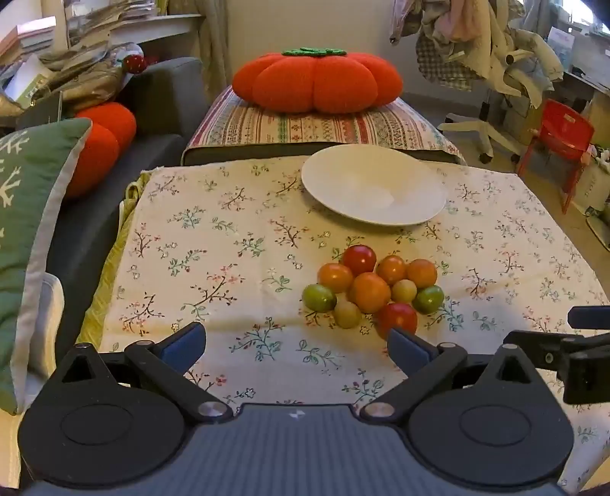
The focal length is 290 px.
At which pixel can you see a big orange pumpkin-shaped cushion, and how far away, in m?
(316, 80), 0.431 m

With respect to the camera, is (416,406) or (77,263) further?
(77,263)

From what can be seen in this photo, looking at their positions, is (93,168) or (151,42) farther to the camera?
(151,42)

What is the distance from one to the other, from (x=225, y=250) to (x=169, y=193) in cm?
15.0

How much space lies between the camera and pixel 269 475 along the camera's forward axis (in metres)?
0.041

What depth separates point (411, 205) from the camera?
37.4cm

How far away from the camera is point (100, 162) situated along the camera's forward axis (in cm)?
35.9

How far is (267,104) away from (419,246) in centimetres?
37.1

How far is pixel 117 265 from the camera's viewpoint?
1.065 feet

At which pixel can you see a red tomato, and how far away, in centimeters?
[398,316], 25.3 centimeters

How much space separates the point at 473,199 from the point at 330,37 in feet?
5.747

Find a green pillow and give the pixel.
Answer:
(26,213)

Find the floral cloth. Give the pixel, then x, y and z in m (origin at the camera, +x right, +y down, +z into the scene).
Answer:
[228, 236], at (-0.088, -0.031, 0.362)

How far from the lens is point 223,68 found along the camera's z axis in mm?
1544

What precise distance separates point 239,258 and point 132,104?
0.505m

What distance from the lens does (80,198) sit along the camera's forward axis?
0.368 m

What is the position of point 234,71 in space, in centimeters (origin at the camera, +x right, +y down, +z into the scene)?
(-44.1, -135.0, 166.3)

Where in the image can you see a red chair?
(560, 137)

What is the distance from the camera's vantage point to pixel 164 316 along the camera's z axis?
280 mm

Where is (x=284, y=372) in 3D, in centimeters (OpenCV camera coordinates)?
(-1.1, 10.1, 24.5)

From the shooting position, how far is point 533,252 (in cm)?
33.8

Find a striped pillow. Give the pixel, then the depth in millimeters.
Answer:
(324, 126), 484 millimeters

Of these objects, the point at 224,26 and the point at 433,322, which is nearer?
the point at 433,322
